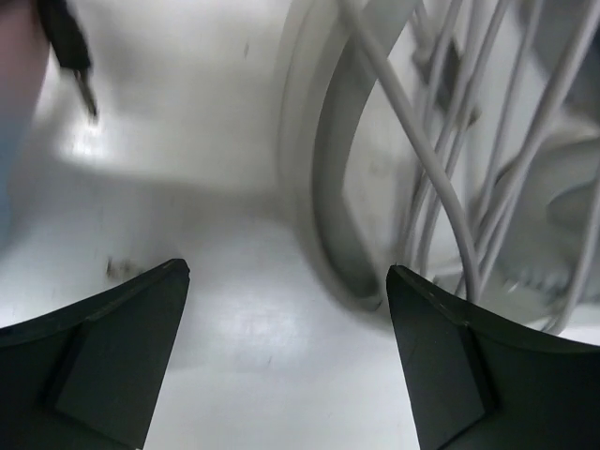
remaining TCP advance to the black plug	0.6 centimetres
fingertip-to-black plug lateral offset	left: 4.8 centimetres
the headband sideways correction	right: 2.5 centimetres
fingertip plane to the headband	3.9 centimetres
